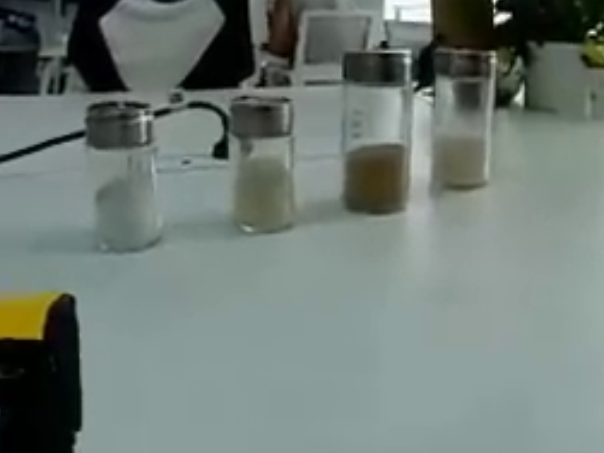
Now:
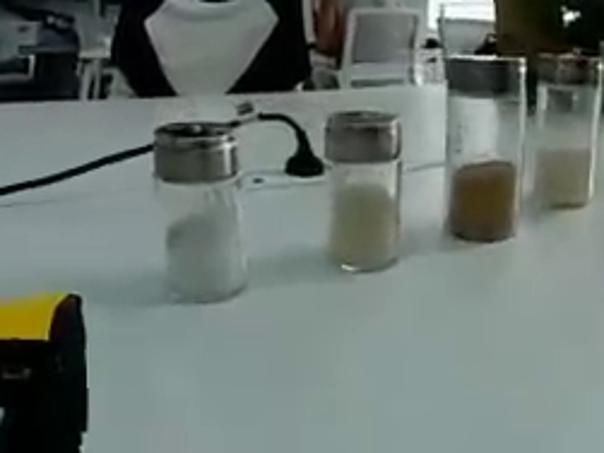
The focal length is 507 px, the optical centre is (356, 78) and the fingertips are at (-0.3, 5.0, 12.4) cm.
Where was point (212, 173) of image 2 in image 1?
[130, 140]
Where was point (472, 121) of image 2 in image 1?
[371, 108]
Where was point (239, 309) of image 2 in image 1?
[155, 261]
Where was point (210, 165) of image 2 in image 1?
[129, 134]
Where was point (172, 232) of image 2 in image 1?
[98, 195]
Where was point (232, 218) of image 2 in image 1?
[148, 181]
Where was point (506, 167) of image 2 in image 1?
[396, 148]
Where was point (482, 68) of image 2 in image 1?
[373, 60]
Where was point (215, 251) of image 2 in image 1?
[133, 209]
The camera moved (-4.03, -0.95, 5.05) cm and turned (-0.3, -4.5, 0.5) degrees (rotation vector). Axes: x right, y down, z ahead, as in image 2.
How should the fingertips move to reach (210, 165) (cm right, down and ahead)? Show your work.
Same point in image 1: (129, 134)
Lens distortion: too large to triangulate
Depth: about 23.3 cm
Right of the camera: about -7.0 cm
Down from the camera: about 4.1 cm
Offset = (right, down, depth) - fingertips = (-7.0, 4.1, 23.3) - (-0.3, 5.0, 12.4) = (-6.7, -0.9, 10.9) cm
Would the fingertips close on that exact spot? no
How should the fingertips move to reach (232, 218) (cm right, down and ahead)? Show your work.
Same point in image 1: (148, 181)
Lens distortion: large, but it has little effect on this depth
With the camera's turn undone = (148, 181) rotated by (0.3, 4.5, -0.5) degrees = (194, 177)
Shift in y = 177 - 218 = -41 px
Pixels from centre = 177 - 78 = 99 px
Depth = (focal length * move down - pixels from centre * move ahead) / shift = (507 * (-0.95) - 99 * 5.05) / (-41) = (-481.65 - 499.95) / (-41) = -981.6 / (-41) = 23.9 cm
Right of the camera: about -6.2 cm
Down from the camera: about 6.9 cm
Offset = (right, down, depth) - fingertips = (-6.2, 6.9, 23.9) - (-0.3, 5.0, 12.4) = (-5.9, 1.9, 11.5) cm
Would the fingertips close on that exact spot? no
